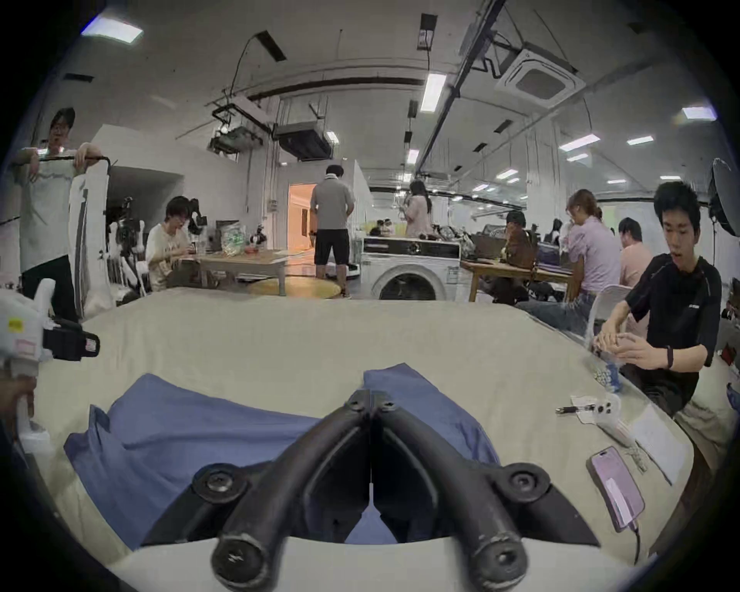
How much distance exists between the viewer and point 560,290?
2.925 m

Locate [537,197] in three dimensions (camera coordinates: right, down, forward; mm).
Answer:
(4694, -2755, 4545)

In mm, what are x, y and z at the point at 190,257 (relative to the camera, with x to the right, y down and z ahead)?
(-1134, -248, 1074)

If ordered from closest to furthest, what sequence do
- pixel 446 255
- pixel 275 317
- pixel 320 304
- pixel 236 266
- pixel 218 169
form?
pixel 275 317 < pixel 320 304 < pixel 236 266 < pixel 446 255 < pixel 218 169

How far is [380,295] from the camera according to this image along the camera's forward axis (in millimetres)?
1312

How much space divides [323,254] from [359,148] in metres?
6.380

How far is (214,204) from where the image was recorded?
13.637 ft

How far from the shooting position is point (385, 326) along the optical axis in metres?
0.697

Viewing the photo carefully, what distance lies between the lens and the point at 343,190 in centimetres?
236.6

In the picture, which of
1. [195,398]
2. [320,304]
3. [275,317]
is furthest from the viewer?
[320,304]

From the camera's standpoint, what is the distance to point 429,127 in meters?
5.997

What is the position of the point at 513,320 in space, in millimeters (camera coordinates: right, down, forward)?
(588, 97, 772)

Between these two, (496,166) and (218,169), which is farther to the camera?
(496,166)

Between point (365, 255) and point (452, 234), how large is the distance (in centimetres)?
67.2

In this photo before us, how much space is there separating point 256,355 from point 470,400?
1.545 ft

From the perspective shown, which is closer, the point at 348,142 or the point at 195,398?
the point at 195,398

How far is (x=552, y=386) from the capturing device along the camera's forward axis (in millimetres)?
350

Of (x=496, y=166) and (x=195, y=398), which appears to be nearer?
(x=195, y=398)

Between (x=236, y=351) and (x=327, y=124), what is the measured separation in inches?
320.54

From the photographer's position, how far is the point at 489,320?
76.9cm

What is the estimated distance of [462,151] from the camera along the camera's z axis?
6.787 m

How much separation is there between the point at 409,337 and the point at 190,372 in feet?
1.871

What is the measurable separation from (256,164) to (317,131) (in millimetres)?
2050
